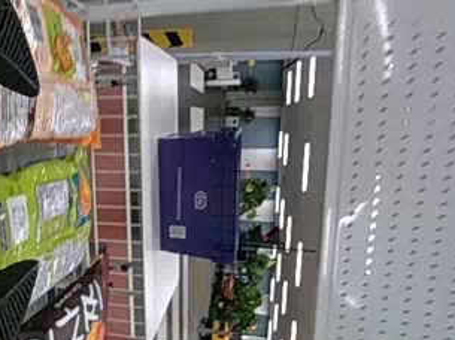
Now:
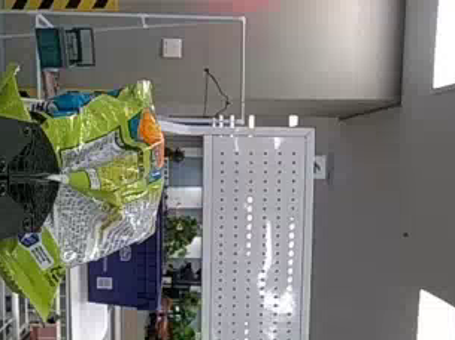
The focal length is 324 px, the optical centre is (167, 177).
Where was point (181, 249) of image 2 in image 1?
[250, 211]
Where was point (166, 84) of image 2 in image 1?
[246, 17]
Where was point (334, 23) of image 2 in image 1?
out of view
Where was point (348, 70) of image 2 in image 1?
out of view
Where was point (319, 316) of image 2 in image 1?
hidden
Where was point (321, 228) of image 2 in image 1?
hidden
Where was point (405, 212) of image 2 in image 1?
out of view
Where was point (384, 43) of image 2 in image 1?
out of view
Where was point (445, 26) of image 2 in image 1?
out of view
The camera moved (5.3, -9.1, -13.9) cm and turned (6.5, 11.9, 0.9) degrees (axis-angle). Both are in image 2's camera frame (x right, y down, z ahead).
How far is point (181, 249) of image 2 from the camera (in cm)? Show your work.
In image 1: (250, 211)
Lens distortion: small
Corrected for the turn = (250, 211) rotated by (-6.5, -11.9, -0.9) degrees = (183, 246)
Parallax in y = 246 - 249 = -3 px, too small to triangulate
Depth by eye ≈ 907.6 cm
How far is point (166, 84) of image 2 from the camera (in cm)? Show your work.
In image 1: (246, 17)
Lens distortion: small
Corrected for the turn = (246, 17) rotated by (-6.5, -11.9, -0.9) degrees = (173, 63)
Parallax in y = 63 - 84 = -21 px
Pixels from centre = 63 - 177 = -114 px
Depth = (focal length · move down - pixels from centre · move ahead) / parallax = (324 · (-9.1) - (-114) · (-13.9)) / (-21) = (-2948.4 - 1584.6) / (-21) = -4533 / (-21) = 215.9 cm
